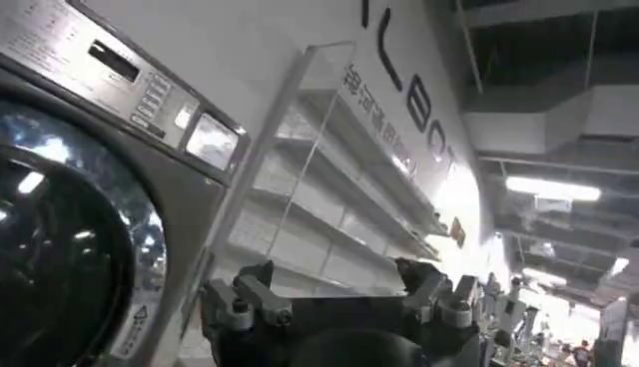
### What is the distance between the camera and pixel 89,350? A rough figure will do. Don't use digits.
Four hundred ninety-five millimetres

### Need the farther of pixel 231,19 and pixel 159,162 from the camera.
Pixel 231,19

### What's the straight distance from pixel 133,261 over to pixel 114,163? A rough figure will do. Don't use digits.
One hundred sixty-one millimetres

